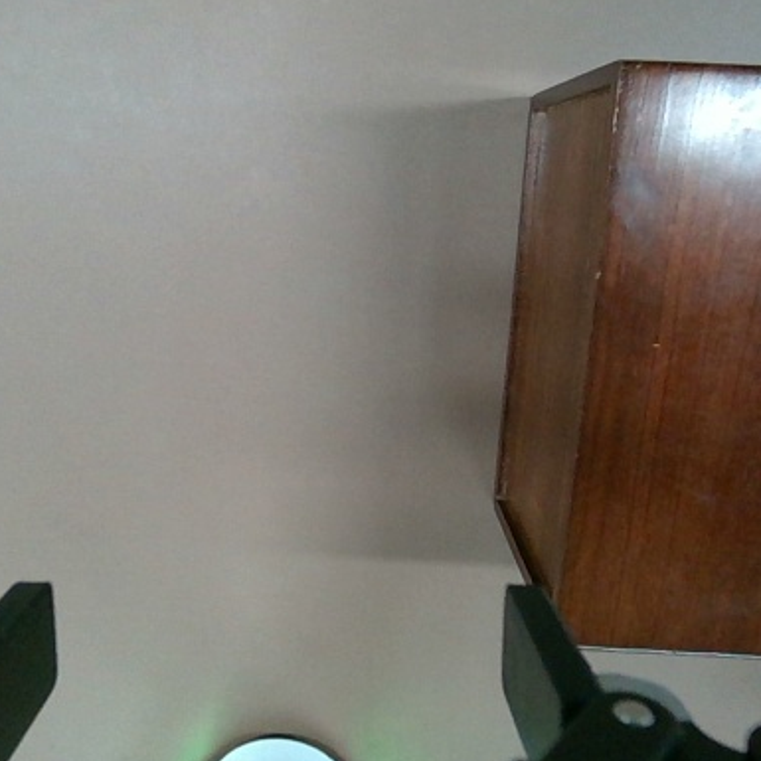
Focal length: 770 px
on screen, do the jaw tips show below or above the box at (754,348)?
below

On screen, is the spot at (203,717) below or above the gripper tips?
below

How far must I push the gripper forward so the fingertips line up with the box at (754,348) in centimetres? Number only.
26.6

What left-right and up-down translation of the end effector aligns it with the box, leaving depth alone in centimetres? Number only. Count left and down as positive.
[-24.9, -3.2]

